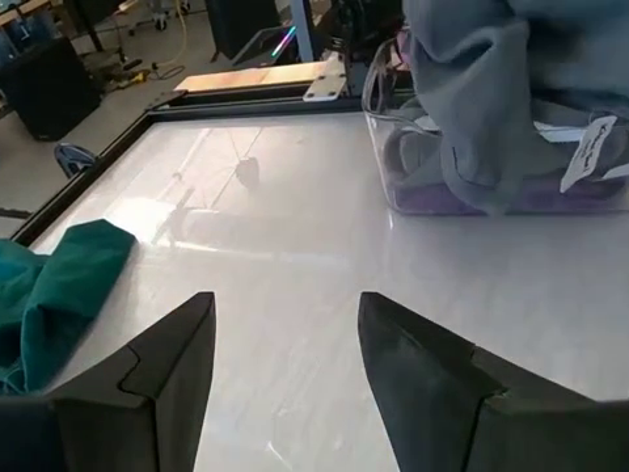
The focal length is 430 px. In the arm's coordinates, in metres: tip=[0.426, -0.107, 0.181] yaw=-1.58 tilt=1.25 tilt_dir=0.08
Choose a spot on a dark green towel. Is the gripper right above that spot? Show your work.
Dark green towel: pixel (28, 308)
Spot straight below the gripper: below the picture
Error right in the picture ≈ -0.238 m
Error up in the picture ≈ 0.162 m
Picture right, in the arm's axes = (cos(yaw), sin(yaw)) = (cos(-1.58), sin(-1.58)) = (-0.009, -1.000)
Picture up, in the arm's axes = (-sin(yaw), cos(yaw)) = (1.000, -0.009)
Move = error right · picture right + error up · picture up = -0.238 · (-0.009, -1.000) + 0.162 · (1.000, -0.009) = (0.164, 0.237) m
Goal = tip + move = (0.426, -0.107) + (0.164, 0.237) = (0.590, 0.130) m
Length of the move = √(0.164² + 0.237²) = 0.288 m
Lined up (within 0.02 m)? 0.288 ≥ 0.02, so no
